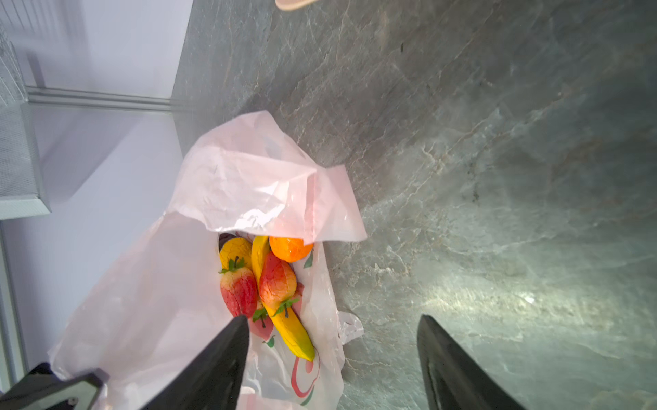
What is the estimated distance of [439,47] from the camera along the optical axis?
0.509 ft

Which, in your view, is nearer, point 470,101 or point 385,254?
point 470,101

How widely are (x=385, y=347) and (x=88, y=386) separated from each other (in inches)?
10.10

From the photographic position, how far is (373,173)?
20.9 centimetres

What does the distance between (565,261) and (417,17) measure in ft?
0.558

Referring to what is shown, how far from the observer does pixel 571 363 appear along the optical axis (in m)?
0.132

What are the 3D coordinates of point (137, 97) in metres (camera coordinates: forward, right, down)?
(0.697, -0.585, -0.289)

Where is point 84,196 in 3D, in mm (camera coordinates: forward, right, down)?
(597, -640, -7)

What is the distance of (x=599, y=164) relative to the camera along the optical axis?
0.371 feet

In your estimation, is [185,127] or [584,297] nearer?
[584,297]

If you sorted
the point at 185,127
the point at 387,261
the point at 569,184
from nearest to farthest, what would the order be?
the point at 569,184, the point at 387,261, the point at 185,127

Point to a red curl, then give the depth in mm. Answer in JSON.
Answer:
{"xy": [302, 376], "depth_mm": 324}

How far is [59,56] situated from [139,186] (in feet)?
1.014

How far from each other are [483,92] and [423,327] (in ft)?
0.438

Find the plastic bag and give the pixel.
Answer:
[149, 276]

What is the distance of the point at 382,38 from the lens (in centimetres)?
18.3

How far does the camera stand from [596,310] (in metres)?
0.122

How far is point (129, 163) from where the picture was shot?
66.4 cm

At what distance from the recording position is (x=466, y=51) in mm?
145
